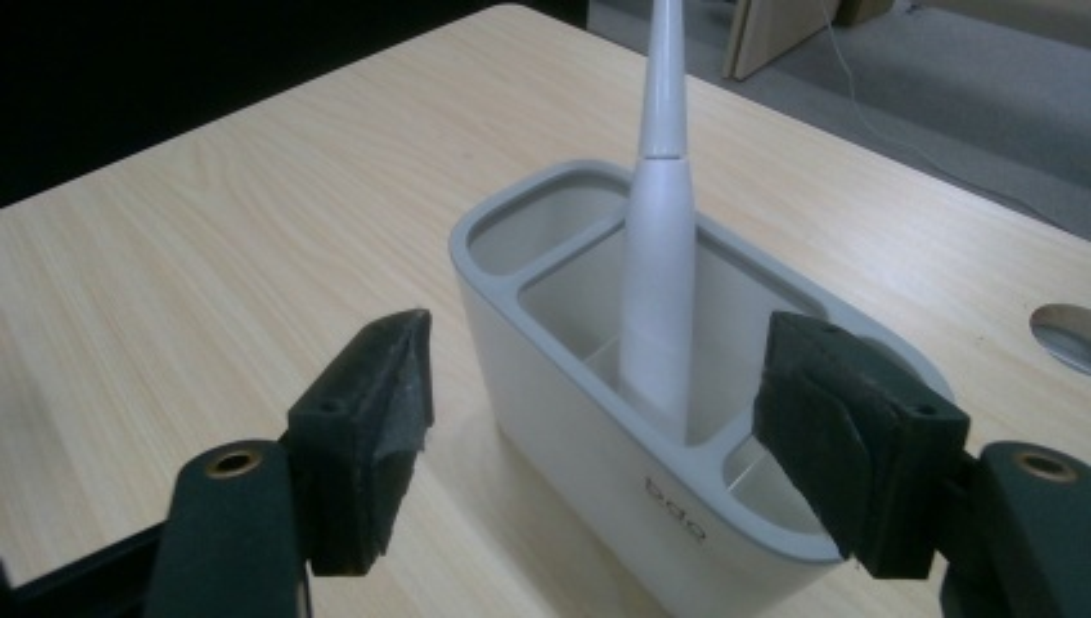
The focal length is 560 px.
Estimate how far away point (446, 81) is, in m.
0.474
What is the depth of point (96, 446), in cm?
26.5
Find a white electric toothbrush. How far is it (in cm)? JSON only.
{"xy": [660, 258], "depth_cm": 17.8}
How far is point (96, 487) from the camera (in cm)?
25.2
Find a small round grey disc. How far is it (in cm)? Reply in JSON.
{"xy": [1066, 336], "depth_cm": 30.5}
